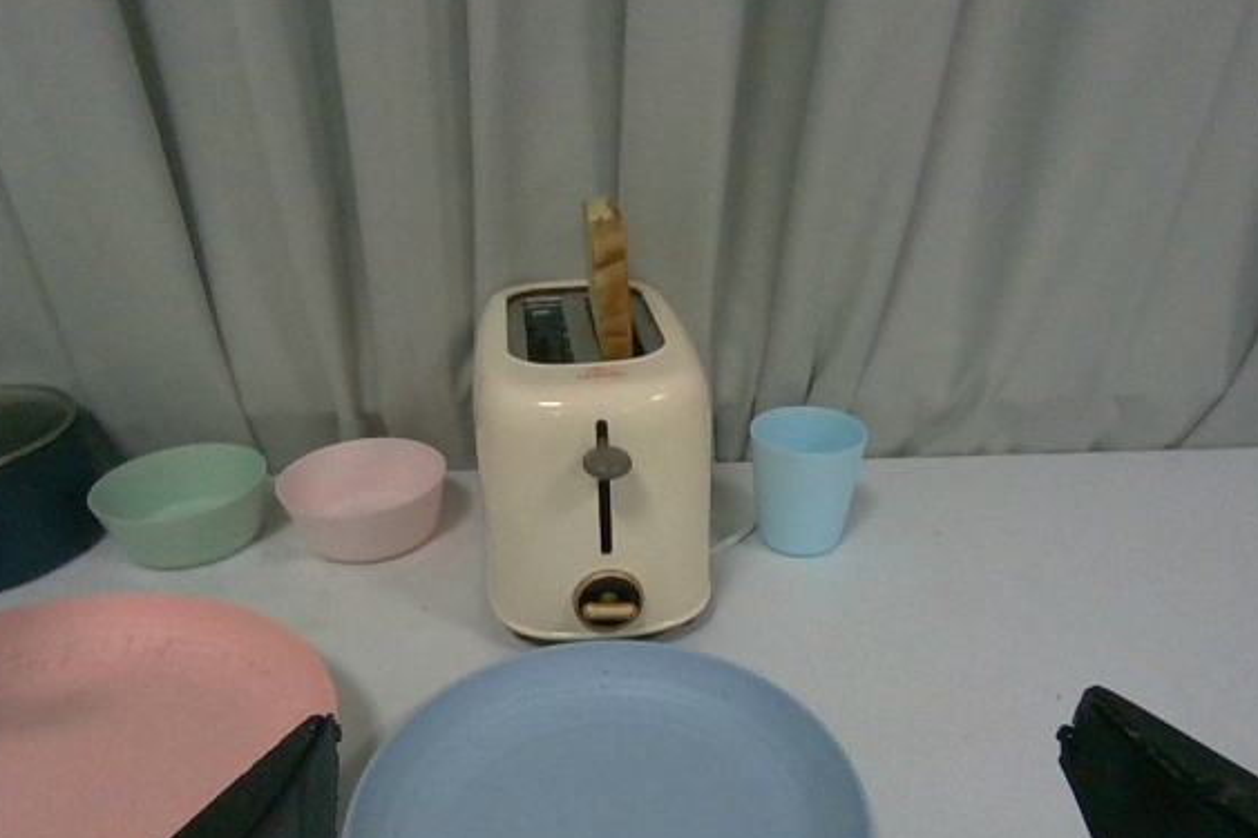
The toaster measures 126 millimetres across.
